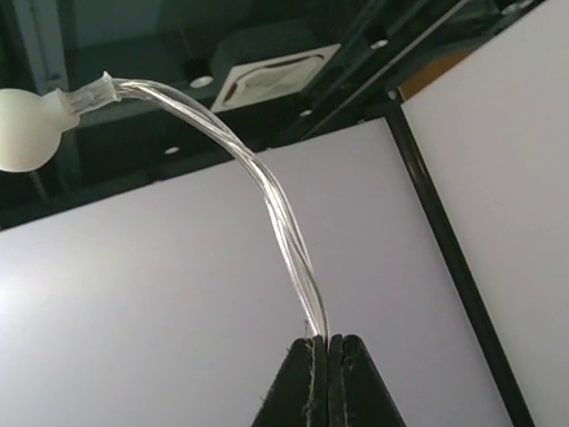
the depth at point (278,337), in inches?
34.7 in

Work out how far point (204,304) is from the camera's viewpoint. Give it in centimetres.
85.4 cm

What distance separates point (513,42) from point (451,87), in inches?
6.1 in

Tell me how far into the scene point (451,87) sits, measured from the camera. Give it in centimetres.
86.8 cm

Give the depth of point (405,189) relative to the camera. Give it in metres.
1.016 m

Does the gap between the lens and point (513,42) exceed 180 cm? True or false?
False

